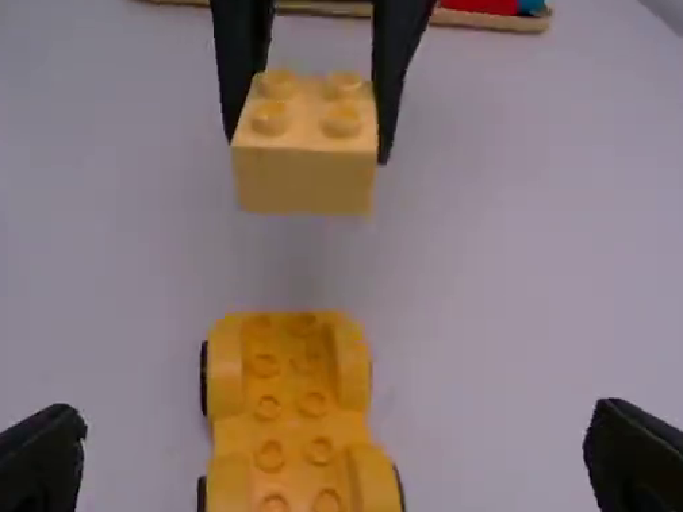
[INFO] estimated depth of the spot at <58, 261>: 23.0 cm
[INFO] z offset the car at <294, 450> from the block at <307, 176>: 5.3 cm
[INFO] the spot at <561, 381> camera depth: 22.9 cm
